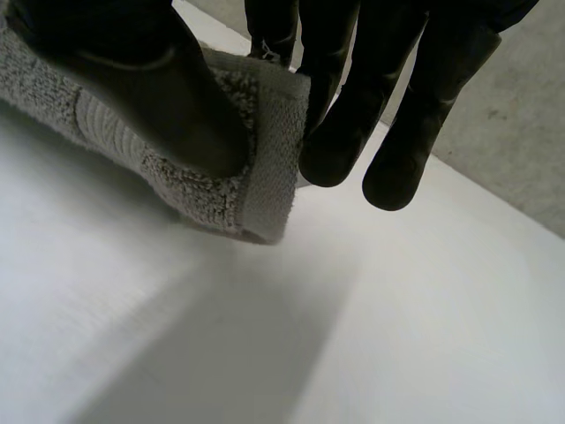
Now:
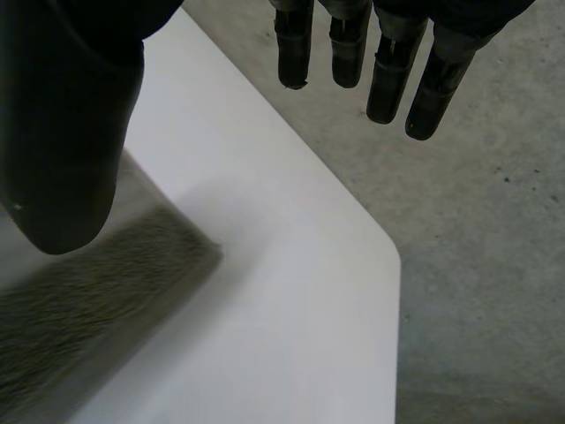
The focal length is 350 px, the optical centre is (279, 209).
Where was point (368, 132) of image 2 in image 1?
[505, 131]
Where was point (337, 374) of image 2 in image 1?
out of view
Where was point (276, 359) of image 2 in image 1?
[516, 359]
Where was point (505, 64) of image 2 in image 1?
out of view
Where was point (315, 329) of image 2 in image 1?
[536, 329]
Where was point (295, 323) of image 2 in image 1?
[515, 324]
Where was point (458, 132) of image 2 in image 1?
out of view
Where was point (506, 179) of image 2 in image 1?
out of view
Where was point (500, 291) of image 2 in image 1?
out of view
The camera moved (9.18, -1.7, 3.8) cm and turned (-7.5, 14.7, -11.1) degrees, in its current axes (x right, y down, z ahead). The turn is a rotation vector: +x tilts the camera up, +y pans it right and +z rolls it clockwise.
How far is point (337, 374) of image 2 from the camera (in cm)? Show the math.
In image 1: out of view, so can't triangulate
Estimated depth ≈ 33.4 cm
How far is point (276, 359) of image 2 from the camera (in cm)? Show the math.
In image 1: (516, 359)
Lens distortion: small
Without the rotation = (516, 359) rotated by (7.5, -14.7, 11.1) degrees = (372, 322)
Parallax in x = 372 - 276 = 96 px
Pixels from centre = 372 - 279 = 93 px
Depth = (focal length × move right - pixels from centre × move ahead) / parallax = (350 × 9.18 - 93 × 3.8) / 96 = (3213 - 353.4) / 96 = 2859.6 / 96 = 29.8 cm
